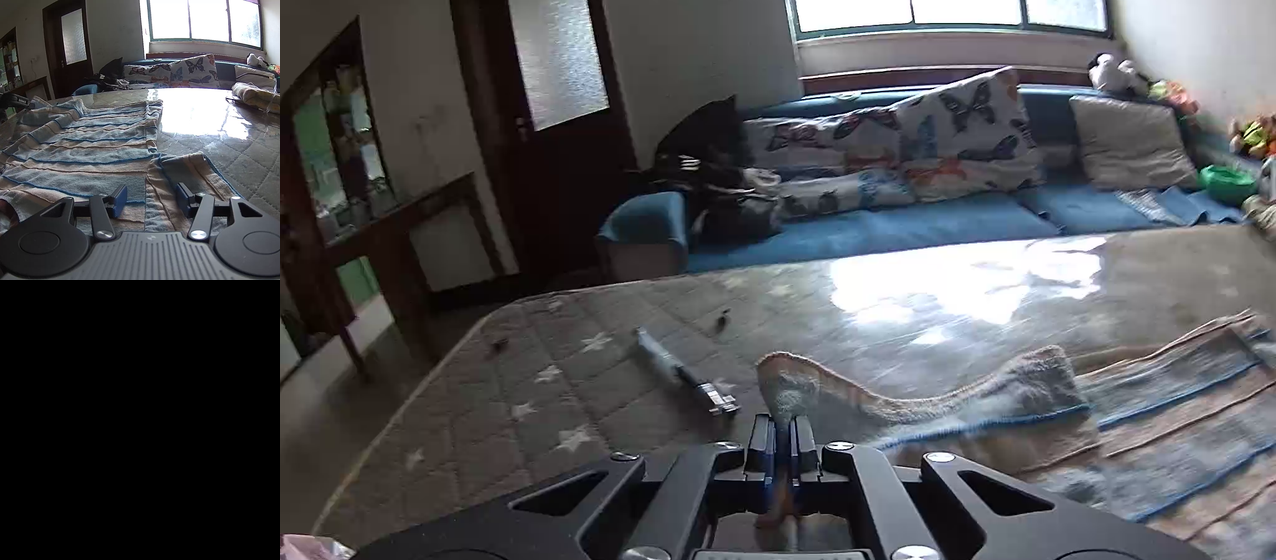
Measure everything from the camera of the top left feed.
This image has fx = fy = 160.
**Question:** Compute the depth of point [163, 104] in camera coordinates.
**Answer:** 424 millimeters.

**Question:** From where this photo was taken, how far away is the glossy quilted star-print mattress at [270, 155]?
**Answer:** 193 millimeters.

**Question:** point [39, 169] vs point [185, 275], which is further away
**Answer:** Point [39, 169].

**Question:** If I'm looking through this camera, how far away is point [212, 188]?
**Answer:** 161 millimeters.

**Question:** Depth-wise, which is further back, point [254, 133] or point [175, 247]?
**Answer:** Point [254, 133].

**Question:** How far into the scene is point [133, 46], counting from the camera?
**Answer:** 1911 millimeters.

